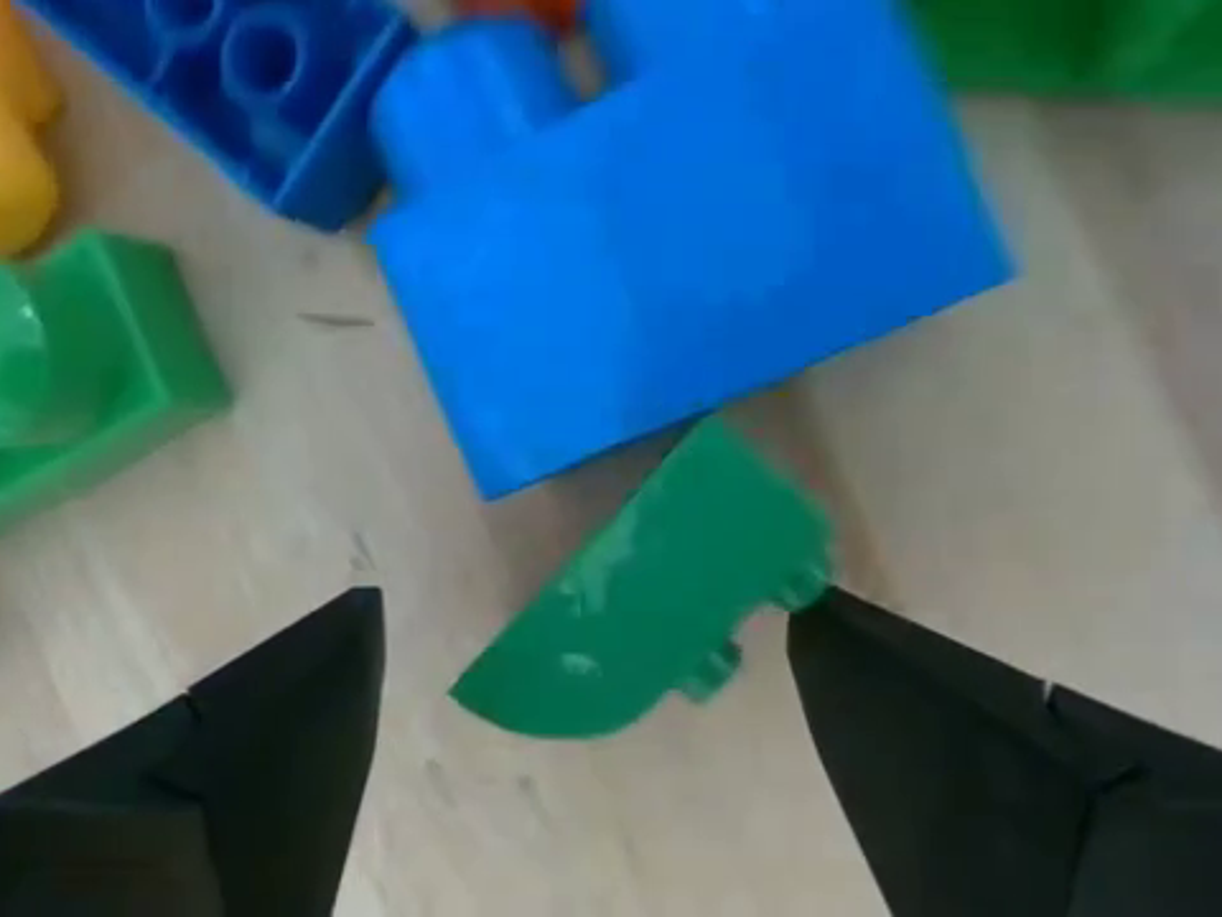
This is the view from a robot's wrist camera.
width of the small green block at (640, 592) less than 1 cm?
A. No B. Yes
A
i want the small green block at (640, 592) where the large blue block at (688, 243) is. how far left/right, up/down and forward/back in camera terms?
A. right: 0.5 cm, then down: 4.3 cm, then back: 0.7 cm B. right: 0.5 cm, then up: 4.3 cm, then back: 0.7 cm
B
